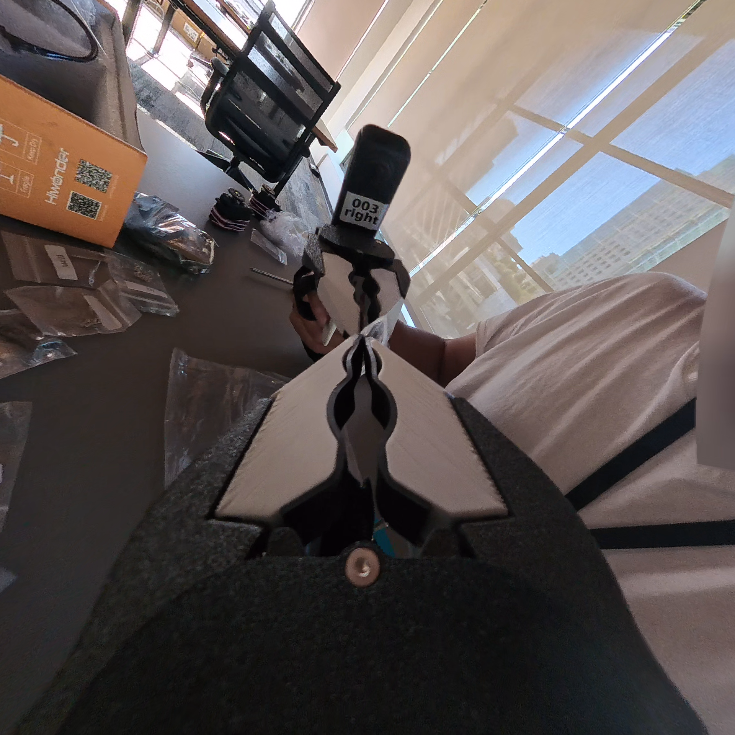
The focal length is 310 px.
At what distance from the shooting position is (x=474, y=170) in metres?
2.754

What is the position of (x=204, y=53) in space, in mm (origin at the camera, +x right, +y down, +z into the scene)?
(-1899, -3649, 3587)

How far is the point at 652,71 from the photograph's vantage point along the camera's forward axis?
1.862 meters

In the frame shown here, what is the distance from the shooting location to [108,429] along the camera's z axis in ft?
0.591

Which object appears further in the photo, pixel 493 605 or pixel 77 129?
pixel 77 129

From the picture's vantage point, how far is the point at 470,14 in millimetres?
3257

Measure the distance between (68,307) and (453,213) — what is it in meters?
3.129

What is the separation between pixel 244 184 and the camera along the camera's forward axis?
80.20 inches

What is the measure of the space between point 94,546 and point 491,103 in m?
3.809

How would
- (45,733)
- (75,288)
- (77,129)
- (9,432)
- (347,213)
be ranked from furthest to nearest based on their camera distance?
(347,213)
(75,288)
(77,129)
(9,432)
(45,733)

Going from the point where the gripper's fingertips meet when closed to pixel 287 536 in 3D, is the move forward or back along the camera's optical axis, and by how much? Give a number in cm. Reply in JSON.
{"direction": "back", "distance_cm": 9.4}

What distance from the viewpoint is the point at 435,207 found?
3012 mm

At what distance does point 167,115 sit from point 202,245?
112.27 inches

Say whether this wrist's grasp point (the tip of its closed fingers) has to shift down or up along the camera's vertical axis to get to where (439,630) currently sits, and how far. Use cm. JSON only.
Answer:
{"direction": "down", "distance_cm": 5.2}

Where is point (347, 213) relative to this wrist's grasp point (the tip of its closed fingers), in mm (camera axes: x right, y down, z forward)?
(-19, -126, 129)

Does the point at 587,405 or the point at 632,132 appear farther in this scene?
the point at 632,132

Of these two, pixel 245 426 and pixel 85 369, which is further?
pixel 85 369

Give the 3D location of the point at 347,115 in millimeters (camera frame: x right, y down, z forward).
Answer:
(-302, -3867, 4731)

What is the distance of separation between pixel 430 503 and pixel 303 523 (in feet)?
0.091

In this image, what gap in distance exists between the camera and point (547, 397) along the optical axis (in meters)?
0.329

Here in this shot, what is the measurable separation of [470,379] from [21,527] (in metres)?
0.408

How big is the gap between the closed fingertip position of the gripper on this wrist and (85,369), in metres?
0.179

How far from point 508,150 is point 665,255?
1.556 metres

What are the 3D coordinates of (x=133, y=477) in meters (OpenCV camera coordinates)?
(-0.133, 0.062, 0.175)

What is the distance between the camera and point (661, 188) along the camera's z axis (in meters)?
1.704

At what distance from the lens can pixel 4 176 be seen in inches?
7.58

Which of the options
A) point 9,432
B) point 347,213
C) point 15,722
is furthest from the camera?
point 347,213
